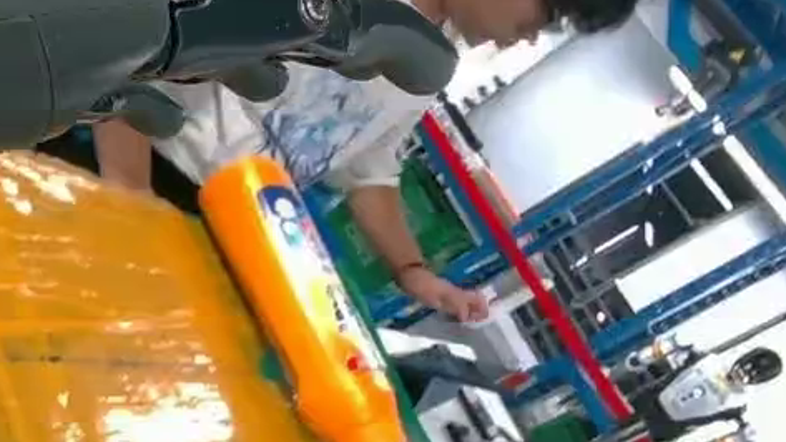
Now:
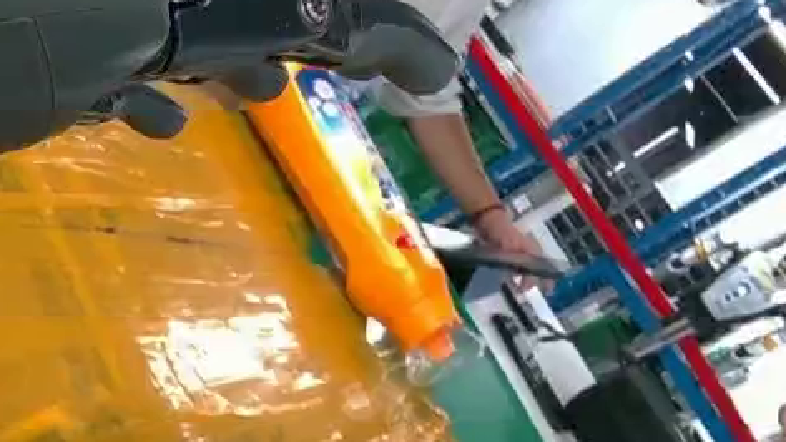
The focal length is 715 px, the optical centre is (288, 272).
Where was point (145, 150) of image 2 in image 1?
[100, 268]
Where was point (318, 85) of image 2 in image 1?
[279, 204]
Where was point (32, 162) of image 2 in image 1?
out of view
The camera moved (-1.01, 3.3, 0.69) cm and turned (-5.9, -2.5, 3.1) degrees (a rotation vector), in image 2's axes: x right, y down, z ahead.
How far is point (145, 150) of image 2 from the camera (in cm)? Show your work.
Match in image 1: (100, 268)
Lens distortion: small
With the camera's turn undone = (100, 268) rotated by (5.9, 2.5, -3.1) degrees = (130, 204)
Shift in y = 204 − 150 = 54 px
Pixels from centre = 204 − 272 = -68 px
Depth = (focal length × move down − pixels from centre × move ahead) ÷ shift = (715 × 3.3 − (-68) × 0.69) ÷ 54 = (2359.5 − (-46.92)) ÷ 54 = 2406.42 ÷ 54 = 44.6 cm
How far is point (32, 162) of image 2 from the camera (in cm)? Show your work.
Match in image 1: out of view, so can't triangulate
Depth by eye ≈ 34.5 cm
